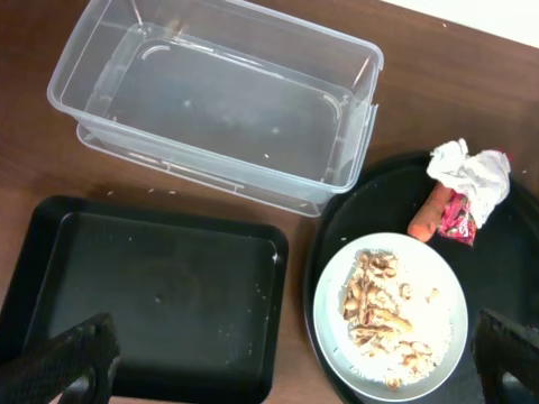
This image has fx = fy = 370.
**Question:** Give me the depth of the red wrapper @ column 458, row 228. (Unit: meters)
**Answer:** It's 0.471 m away.

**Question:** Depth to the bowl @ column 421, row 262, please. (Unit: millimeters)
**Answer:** 450 mm, roughly.

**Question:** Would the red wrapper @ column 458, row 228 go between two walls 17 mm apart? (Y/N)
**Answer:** N

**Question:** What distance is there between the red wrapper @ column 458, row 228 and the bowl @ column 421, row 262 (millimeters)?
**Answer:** I get 71 mm.

